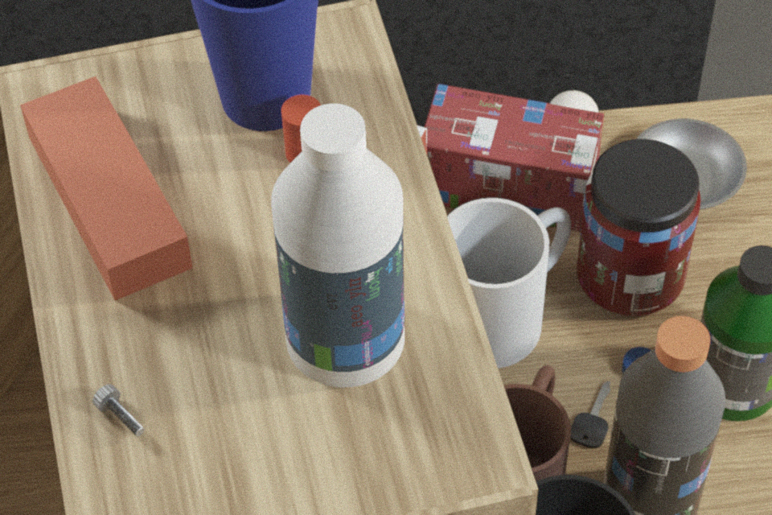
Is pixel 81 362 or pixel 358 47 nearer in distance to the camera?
pixel 81 362

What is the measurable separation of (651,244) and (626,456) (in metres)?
0.173

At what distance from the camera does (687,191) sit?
1235 mm

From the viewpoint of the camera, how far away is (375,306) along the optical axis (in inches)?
36.33

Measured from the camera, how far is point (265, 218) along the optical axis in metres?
1.041

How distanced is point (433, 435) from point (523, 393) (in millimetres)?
236

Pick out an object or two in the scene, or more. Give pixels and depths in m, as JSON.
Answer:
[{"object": "box", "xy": [511, 150], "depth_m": 1.317}]

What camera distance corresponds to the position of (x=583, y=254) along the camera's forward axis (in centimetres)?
129.4

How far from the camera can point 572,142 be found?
132.1 centimetres

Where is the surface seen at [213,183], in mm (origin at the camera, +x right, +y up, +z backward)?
(-99, 42, -1056)

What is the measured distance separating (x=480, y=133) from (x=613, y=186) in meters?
0.129

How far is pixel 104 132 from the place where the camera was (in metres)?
1.042

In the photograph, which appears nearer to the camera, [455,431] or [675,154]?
[455,431]

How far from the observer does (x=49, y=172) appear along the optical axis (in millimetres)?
1053

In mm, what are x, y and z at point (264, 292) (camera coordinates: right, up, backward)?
(-67, -19, -1011)

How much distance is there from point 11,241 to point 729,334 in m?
0.472

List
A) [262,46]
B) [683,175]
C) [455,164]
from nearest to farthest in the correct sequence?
1. [262,46]
2. [683,175]
3. [455,164]

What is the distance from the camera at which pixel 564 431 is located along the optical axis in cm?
116.7
